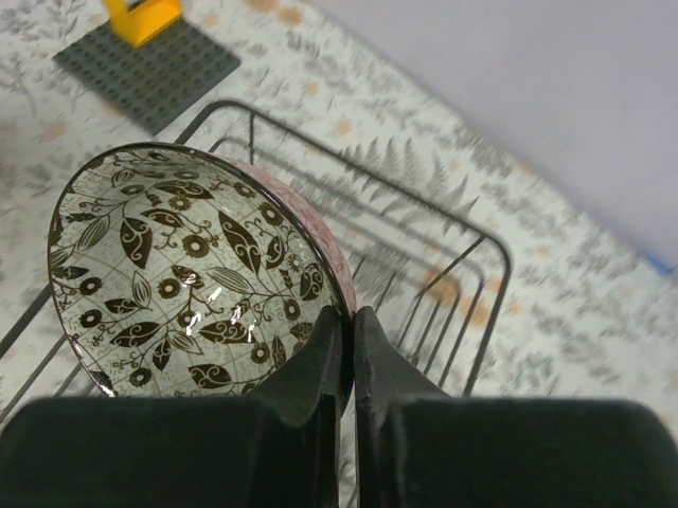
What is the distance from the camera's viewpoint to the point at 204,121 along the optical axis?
460 mm

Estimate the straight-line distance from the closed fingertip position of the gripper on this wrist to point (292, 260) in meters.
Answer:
0.04

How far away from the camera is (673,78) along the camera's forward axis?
1.147ft

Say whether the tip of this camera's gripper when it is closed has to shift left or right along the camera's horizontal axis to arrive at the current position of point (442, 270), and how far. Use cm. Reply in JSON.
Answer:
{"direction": "right", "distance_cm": 9.6}

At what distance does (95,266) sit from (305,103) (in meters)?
0.36

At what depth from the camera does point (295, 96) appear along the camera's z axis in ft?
1.60

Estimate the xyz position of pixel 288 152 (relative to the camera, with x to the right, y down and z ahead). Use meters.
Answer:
(-0.050, -0.101, 0.462)

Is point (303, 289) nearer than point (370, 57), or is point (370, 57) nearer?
point (303, 289)

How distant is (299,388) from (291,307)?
0.359 feet

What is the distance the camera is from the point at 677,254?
18.00 inches

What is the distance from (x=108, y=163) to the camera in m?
0.14

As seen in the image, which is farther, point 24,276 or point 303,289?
point 24,276

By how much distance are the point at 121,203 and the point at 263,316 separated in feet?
0.23

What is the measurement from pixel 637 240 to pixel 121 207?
506 mm

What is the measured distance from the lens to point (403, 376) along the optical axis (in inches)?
3.42

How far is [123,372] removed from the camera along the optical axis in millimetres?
183

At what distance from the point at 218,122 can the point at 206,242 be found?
12.20 inches

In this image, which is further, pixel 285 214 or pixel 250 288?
pixel 250 288

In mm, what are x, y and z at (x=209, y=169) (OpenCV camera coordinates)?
(-44, -29, 157)

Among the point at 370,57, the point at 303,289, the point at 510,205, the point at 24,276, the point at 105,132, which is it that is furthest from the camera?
the point at 370,57

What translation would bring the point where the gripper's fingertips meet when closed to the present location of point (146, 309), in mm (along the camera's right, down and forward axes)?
(-83, 3, 43)

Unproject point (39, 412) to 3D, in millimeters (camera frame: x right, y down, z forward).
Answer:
(-22, 12, 34)

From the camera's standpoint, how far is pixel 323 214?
44.3 cm

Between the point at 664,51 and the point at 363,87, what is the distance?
0.915ft

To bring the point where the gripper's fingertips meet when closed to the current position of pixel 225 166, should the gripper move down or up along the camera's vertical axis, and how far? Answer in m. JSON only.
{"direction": "up", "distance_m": 0.045}

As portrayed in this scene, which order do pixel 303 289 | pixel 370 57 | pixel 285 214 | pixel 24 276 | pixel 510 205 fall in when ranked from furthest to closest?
1. pixel 370 57
2. pixel 510 205
3. pixel 24 276
4. pixel 303 289
5. pixel 285 214

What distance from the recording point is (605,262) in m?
0.47
